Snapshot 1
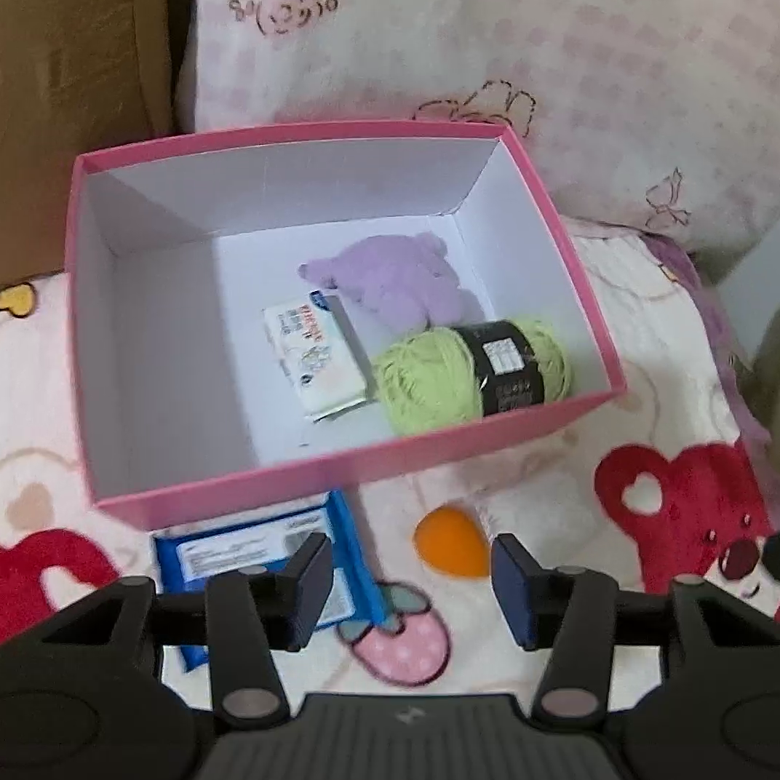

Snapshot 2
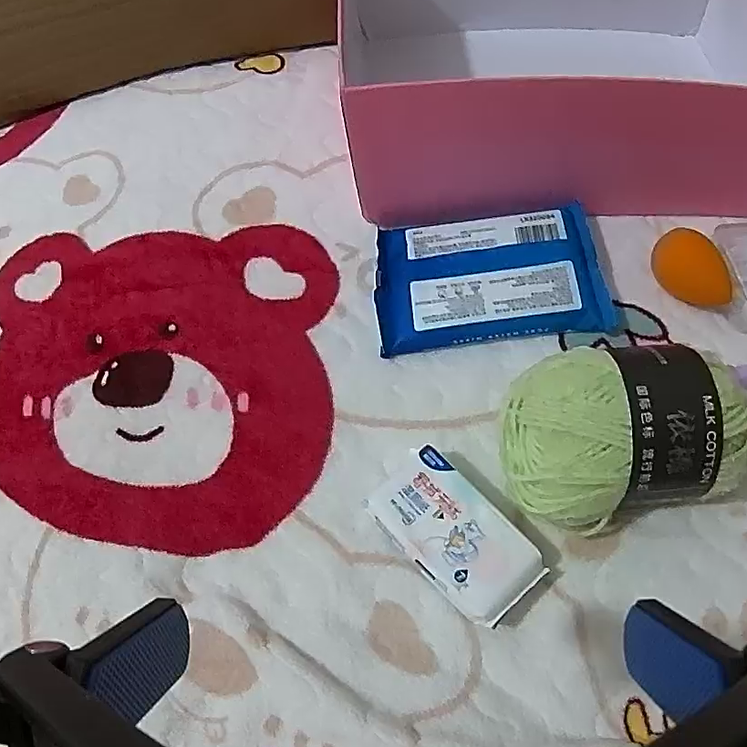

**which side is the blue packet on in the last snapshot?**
right

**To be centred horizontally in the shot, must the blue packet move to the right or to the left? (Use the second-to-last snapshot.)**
right

